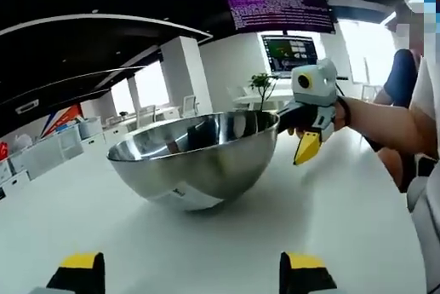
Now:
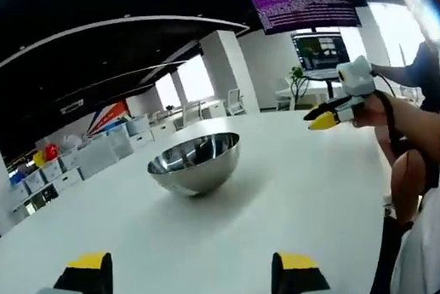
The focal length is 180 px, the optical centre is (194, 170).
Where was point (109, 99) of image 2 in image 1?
[64, 101]
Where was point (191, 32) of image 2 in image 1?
[153, 37]
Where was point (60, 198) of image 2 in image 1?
[3, 202]
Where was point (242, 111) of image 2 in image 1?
hidden
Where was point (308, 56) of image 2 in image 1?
[278, 57]
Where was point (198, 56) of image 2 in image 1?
[157, 62]
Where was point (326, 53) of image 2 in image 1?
[296, 55]
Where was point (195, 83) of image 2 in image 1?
[150, 90]
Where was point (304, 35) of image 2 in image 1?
[275, 37]
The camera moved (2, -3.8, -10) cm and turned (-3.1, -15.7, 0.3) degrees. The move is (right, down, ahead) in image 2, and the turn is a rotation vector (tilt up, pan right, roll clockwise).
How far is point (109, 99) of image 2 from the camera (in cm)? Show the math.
Same point in image 1: (64, 101)
Lens distortion: too large to triangulate
Depth: about 591.0 cm
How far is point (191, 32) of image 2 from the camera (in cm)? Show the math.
Same point in image 1: (153, 37)
Lens distortion: too large to triangulate
Depth: about 335.3 cm
